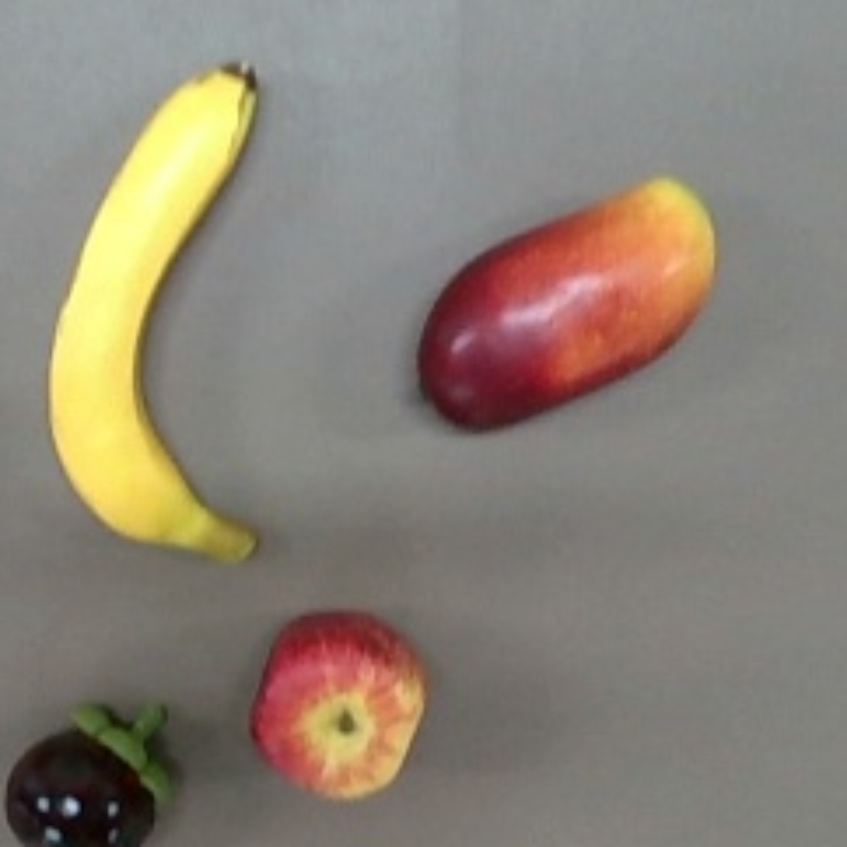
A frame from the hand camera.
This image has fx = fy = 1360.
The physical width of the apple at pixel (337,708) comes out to 6.2 centimeters.
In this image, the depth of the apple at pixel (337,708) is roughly 50.9 centimeters.
